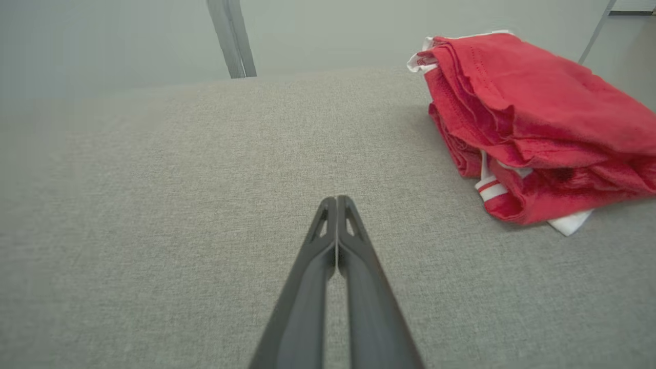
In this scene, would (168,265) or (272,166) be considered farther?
(272,166)

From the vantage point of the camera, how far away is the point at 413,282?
0.490ft

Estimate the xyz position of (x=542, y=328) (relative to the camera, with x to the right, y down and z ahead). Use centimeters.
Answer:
(11.4, 7.7, 13.1)

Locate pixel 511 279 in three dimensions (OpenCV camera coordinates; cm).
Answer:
(10.8, 5.7, 14.8)

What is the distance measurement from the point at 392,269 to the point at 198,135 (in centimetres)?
23.1

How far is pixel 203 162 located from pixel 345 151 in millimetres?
130

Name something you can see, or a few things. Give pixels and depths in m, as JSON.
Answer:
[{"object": "garment", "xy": [533, 118], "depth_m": 0.148}]

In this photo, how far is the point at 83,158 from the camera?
0.253 metres

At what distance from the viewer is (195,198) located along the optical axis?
0.657ft

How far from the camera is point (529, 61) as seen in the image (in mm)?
186

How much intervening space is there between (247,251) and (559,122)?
0.208 m

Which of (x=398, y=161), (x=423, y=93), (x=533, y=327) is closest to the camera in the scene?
(x=533, y=327)

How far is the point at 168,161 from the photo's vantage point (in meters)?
0.234

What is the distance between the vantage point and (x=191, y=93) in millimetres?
355

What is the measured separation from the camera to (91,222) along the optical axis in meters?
0.190

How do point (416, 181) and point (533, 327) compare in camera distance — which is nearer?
point (533, 327)

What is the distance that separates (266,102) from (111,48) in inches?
25.08

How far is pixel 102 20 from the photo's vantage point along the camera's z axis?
0.587 metres
